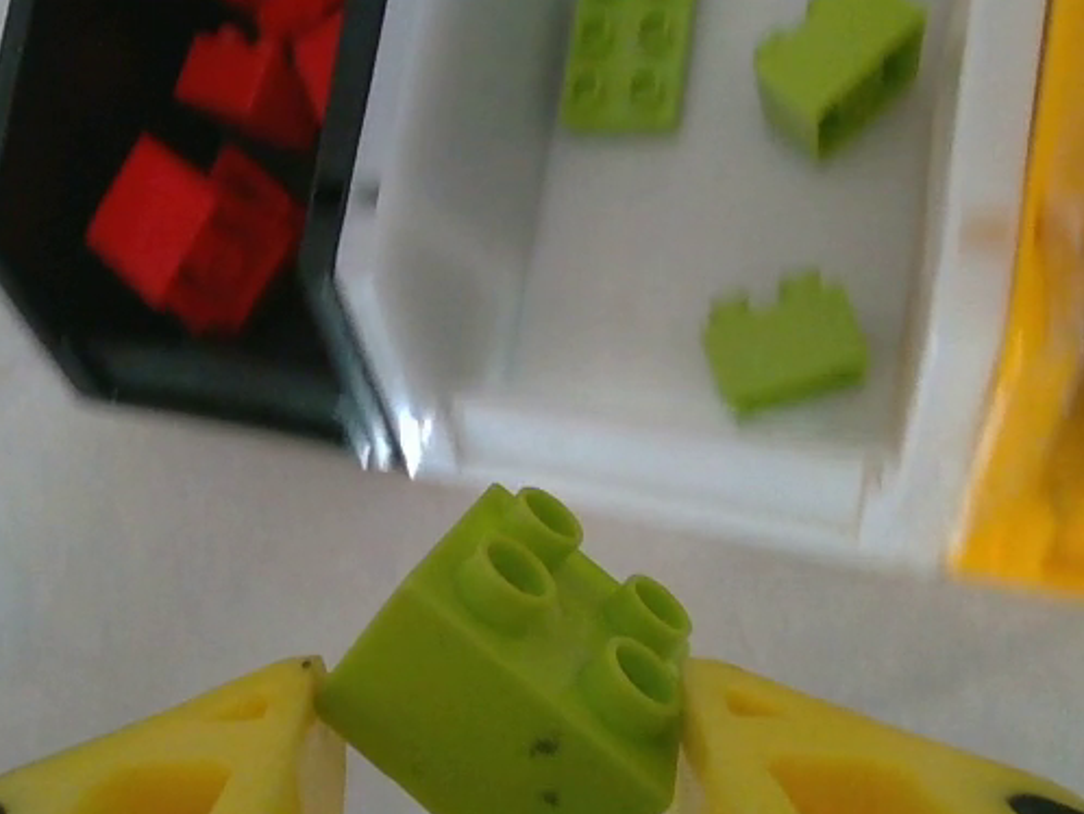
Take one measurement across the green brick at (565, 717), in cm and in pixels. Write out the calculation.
True size ≈ 3.2 cm
Edges: (406, 577), (667, 807)
Size in the image = √((667 - 406)² + (807 - 577)²) = 348 px
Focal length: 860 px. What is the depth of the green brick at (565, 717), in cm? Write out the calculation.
Depth = focal length · true size / size in the image = 860 · 3.2 / 348 = 7.9 cm
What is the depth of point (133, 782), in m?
0.070
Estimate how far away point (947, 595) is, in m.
0.195
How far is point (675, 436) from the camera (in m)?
0.179
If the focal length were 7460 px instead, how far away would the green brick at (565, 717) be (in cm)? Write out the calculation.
Depth = focal length · true size / size in the image = 7460 · 3.2 / 348 = 68.6 cm
